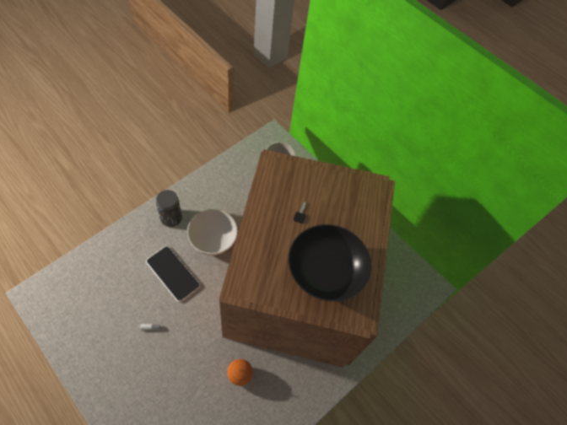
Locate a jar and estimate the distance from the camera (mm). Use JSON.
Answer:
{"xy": [169, 208], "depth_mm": 1316}

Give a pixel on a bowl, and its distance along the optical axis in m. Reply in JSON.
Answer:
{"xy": [329, 262], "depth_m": 1.084}

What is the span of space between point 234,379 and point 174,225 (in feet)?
1.540

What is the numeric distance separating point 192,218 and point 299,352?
0.466 meters

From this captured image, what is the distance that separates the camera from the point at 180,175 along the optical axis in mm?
2314

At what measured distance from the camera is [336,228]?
107.8 cm

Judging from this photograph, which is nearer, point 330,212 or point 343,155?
point 330,212

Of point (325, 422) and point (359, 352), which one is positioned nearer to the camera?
point (359, 352)

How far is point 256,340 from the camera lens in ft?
4.001

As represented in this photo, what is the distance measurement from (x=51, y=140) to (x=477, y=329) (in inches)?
83.46

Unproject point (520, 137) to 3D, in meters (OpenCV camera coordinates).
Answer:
(0.501, -0.159, 1.077)

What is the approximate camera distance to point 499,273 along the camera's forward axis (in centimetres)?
221.3

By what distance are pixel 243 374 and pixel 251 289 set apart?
0.263 metres

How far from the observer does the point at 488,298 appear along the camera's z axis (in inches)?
84.66

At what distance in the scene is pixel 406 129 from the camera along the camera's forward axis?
133.0cm

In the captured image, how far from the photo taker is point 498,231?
128.9cm

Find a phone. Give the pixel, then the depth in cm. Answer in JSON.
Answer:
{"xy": [173, 273], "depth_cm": 133.3}

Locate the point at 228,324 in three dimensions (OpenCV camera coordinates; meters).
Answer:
(-0.130, 0.263, 1.152)

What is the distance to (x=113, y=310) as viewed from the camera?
50.24 inches

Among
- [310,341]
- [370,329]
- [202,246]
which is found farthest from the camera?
[202,246]
